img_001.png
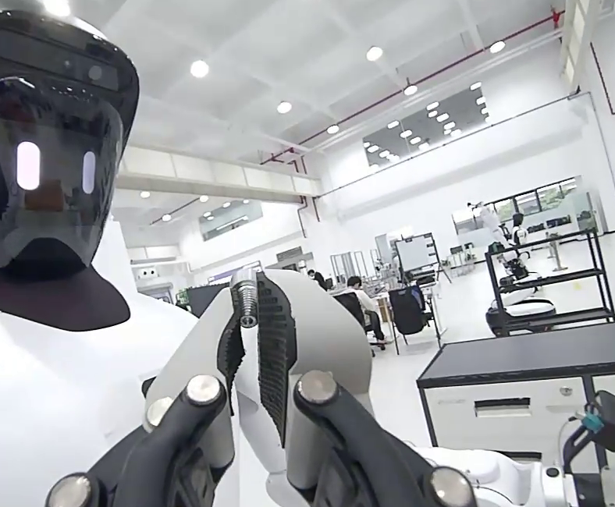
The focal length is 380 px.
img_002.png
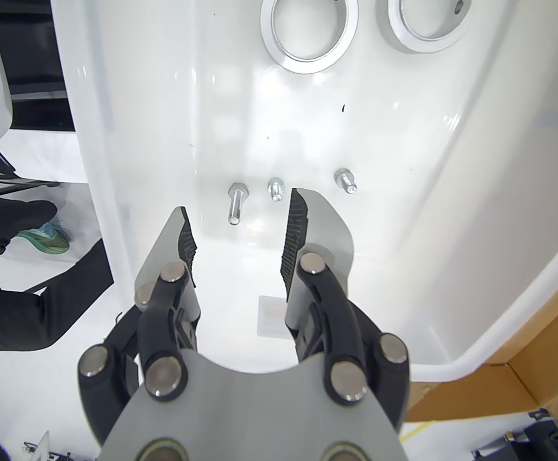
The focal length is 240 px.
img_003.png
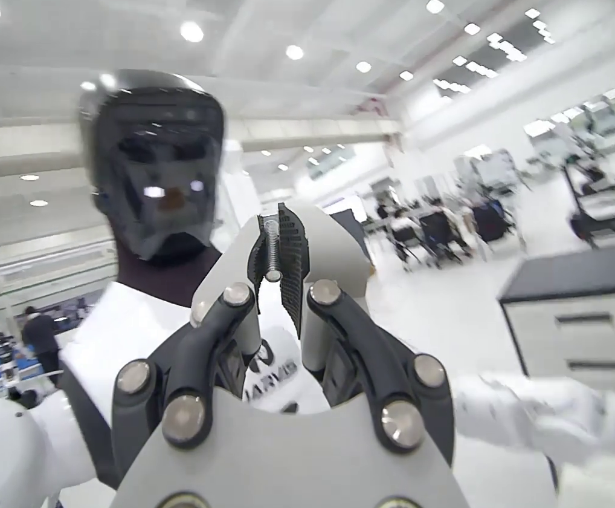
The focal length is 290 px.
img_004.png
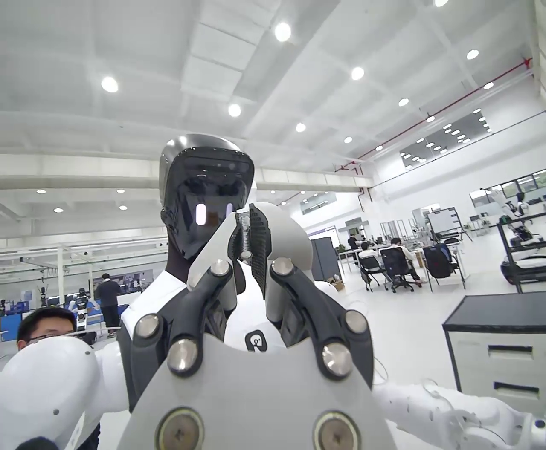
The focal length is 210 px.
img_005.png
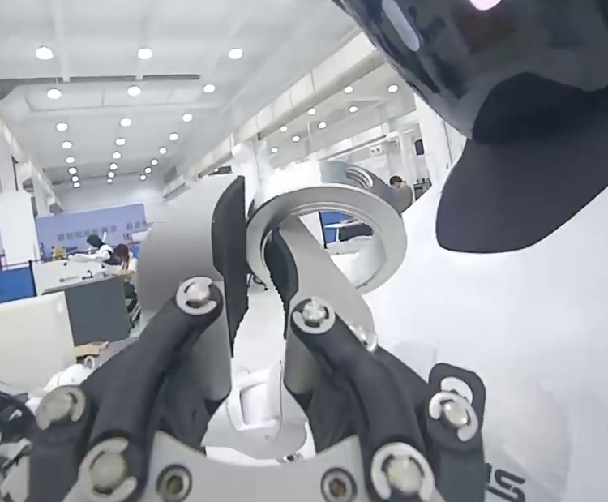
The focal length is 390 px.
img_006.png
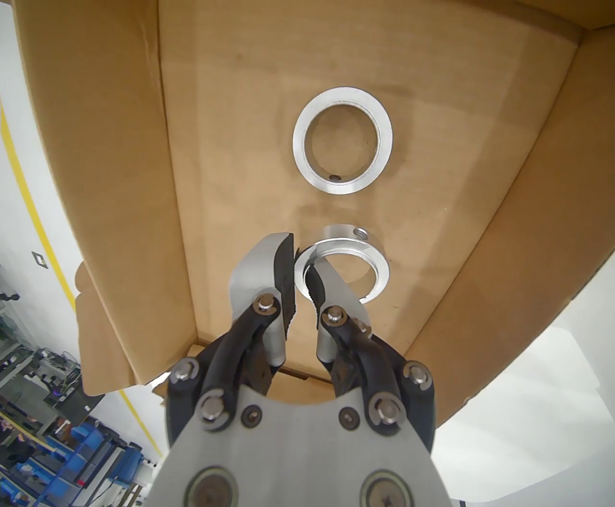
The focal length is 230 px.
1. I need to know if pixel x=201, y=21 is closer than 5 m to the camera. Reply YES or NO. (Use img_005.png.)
NO
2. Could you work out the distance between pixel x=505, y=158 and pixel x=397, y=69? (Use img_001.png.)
The straight-line distance between pixel x=505, y=158 and pixel x=397, y=69 is 1.92 m.
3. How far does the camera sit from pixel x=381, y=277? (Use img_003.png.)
The camera sees pixel x=381, y=277 at a depth of 5.14 m.
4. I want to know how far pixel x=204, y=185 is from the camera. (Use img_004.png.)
The camera sees pixel x=204, y=185 at a depth of 0.33 m.
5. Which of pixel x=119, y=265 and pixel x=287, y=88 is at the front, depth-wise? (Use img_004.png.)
Measured from the camera, the closer of pixel x=119, y=265 and pixel x=287, y=88 is pixel x=287, y=88.
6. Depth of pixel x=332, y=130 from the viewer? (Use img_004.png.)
The camera is separated from pixel x=332, y=130 by 4.74 m.
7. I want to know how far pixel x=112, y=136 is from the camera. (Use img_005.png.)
Relative to the camera, pixel x=112, y=136 sits at a depth of 7.35 m.
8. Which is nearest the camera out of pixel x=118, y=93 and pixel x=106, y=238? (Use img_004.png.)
Between pixel x=106, y=238 and pixel x=118, y=93, the nearer to the camera turns out to be pixel x=118, y=93.
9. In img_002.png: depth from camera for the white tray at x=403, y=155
The picture puts the white tray at x=403, y=155 at a depth of 0.17 m.
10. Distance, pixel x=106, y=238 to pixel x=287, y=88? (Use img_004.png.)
Pixel x=106, y=238 and pixel x=287, y=88 are 5.46 m apart.
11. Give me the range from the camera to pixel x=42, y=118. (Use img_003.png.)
Pixel x=42, y=118 has a depth from the camera of 3.30 m.
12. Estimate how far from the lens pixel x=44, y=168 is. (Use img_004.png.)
Seen from the camera, pixel x=44, y=168 lies at a depth of 3.35 m.
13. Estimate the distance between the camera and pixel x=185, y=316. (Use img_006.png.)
The estimated depth of pixel x=185, y=316 from the camera is 0.22 m.
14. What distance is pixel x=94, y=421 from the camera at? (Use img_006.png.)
From where the picture was taken, pixel x=94, y=421 is about 3.46 m away.
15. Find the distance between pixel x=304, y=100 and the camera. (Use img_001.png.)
From the lens, pixel x=304, y=100 is about 5.65 m away.
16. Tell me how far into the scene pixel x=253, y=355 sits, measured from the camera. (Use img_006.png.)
Measured from the camera, pixel x=253, y=355 is 0.08 m away.
